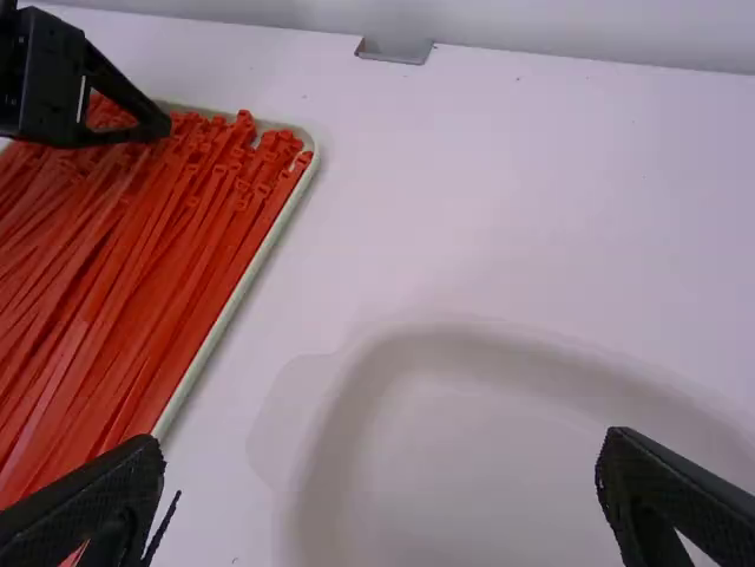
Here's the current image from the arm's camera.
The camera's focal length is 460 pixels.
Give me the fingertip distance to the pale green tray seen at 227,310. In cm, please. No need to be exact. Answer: 20 cm.
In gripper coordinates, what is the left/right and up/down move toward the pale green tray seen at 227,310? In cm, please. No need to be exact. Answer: 9 cm to the left, 6 cm down.
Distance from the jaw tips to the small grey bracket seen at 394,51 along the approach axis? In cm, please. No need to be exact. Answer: 38 cm.
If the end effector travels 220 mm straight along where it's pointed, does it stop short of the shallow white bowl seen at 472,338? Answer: No.
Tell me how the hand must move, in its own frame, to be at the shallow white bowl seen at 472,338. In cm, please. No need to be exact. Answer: 4 cm to the right, 5 cm down, 12 cm forward.
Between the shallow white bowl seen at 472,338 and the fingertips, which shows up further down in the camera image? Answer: The fingertips.
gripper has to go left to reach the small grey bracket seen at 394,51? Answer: No.
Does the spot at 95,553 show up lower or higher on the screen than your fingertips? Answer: Lower.
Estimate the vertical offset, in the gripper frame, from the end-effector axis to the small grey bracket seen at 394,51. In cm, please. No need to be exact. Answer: 8 cm up.
